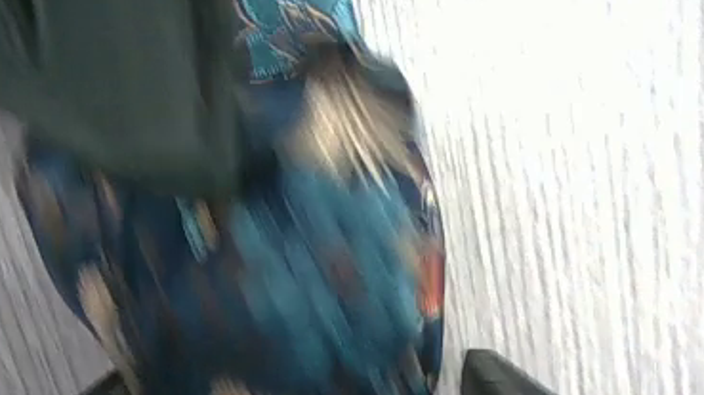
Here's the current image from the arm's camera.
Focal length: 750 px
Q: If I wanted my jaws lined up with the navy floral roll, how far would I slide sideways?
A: 6 mm to the left, more or less.
